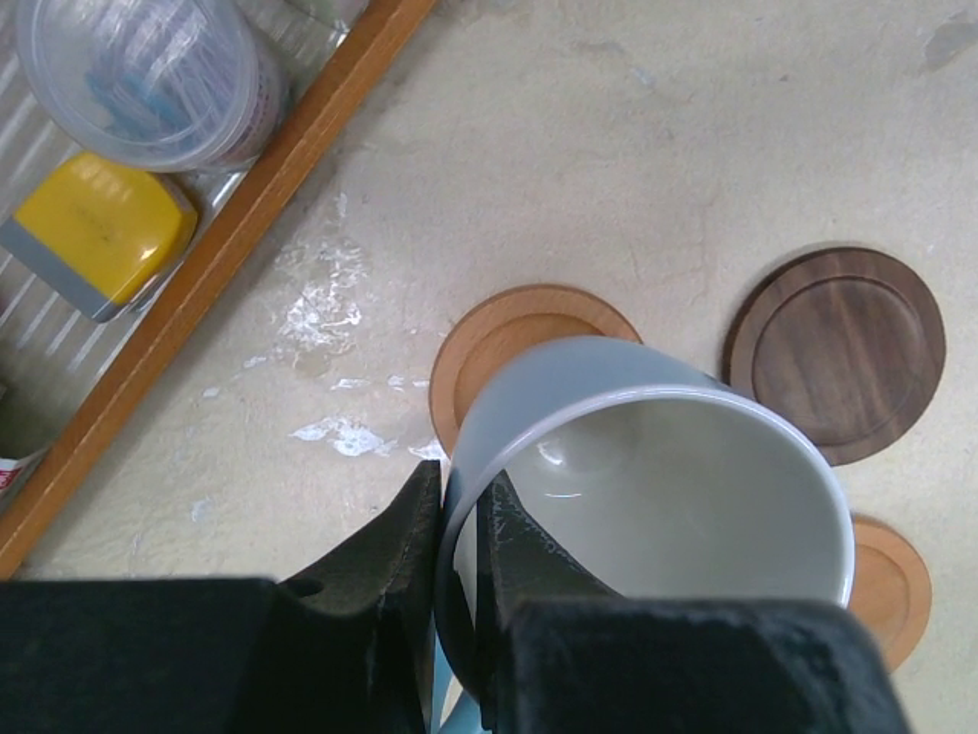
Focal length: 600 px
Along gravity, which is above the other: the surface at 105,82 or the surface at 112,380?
The surface at 105,82.

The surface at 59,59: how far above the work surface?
5.0 centimetres.

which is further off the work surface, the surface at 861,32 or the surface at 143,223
The surface at 143,223.

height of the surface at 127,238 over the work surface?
2.5 centimetres.

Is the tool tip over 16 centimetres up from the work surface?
No.

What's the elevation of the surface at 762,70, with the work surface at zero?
0.0 centimetres.

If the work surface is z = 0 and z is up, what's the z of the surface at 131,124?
4.8 centimetres.

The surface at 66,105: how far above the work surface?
5.3 centimetres.

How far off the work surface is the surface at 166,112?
4.7 centimetres.

